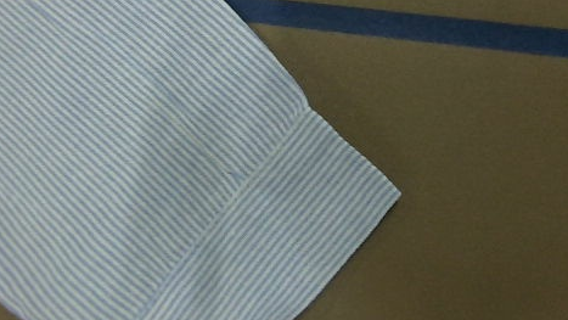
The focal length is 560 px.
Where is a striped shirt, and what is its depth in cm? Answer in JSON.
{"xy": [119, 157], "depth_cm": 20.7}
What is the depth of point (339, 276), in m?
0.20
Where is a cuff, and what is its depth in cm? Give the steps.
Location: (316, 198)
Opposite edges: (211, 226), (306, 305)
Apparent size = √((306 - 211)² + (305 - 226)²) = 124 px
Actual size ≈ 4.3 cm
Depth = focal length · actual size / apparent size = 560 · 4.3 / 124 = 19.4 cm
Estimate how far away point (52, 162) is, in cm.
20.9
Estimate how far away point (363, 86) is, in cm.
20.3
